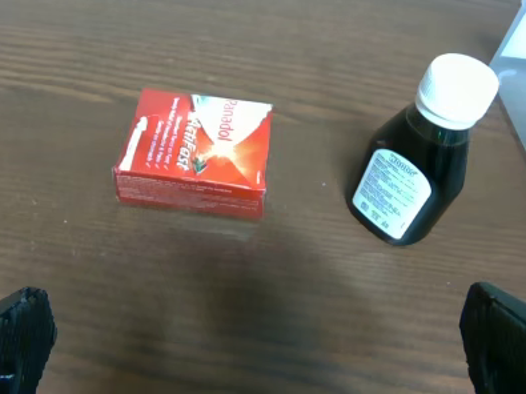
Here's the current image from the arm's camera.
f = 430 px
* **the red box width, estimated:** 0.080 m
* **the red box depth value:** 0.243 m
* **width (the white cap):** 0.030 m
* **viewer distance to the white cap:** 0.183 m
